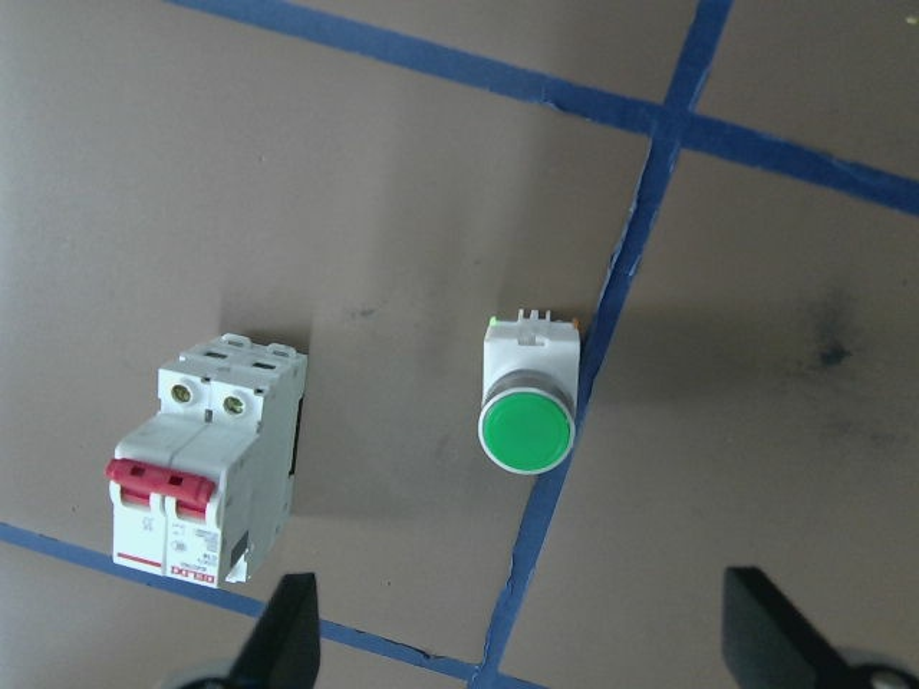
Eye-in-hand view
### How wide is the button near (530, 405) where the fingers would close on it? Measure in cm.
2.6 centimeters.

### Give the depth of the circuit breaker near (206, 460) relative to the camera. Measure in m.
0.199 meters.

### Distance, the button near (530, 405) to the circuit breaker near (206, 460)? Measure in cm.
9.9 centimeters.

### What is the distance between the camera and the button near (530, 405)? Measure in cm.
18.4 centimeters.

